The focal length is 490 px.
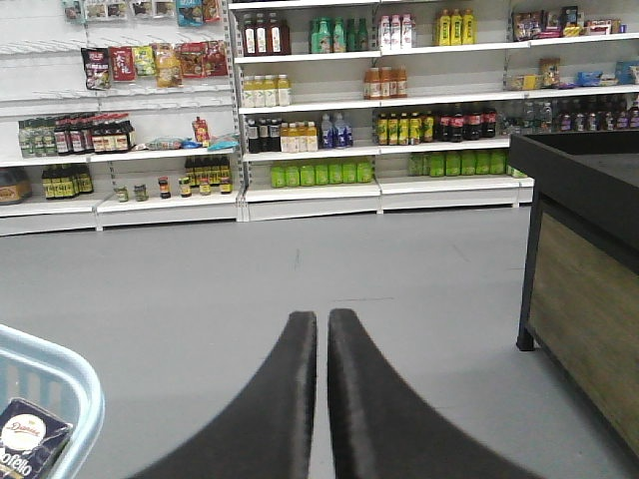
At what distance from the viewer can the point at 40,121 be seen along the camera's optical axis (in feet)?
10.546

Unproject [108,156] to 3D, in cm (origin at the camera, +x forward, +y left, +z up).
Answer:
(311.5, 130.0, 41.3)

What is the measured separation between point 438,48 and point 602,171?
6.987ft

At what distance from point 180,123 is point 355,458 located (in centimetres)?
351.4

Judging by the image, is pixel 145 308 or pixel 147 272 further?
pixel 147 272

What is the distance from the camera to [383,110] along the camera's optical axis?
10.895ft

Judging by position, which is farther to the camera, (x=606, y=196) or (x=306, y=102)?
(x=306, y=102)

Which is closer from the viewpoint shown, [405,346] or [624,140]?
[624,140]

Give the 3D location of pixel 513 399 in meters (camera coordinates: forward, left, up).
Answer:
(1.499, -0.595, -0.537)

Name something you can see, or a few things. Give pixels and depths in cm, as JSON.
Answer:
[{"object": "grey floor", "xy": [299, 270], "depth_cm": 245.7}]

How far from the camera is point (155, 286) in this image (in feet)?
7.772

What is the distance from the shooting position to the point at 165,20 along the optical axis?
3.178 meters

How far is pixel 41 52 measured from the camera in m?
3.197

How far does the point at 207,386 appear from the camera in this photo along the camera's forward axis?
64.21 inches

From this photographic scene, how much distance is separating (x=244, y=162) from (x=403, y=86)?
1181 millimetres

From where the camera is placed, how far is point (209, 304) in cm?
216.7

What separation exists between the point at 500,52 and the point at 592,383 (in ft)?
8.486

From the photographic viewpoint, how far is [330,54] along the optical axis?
2968mm
